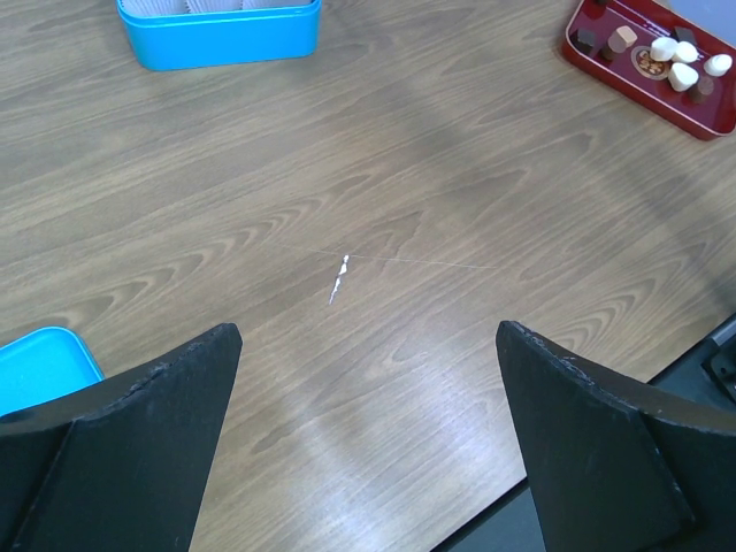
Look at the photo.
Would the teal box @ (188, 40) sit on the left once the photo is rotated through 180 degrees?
no
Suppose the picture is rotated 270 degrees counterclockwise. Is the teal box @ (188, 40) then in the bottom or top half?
top
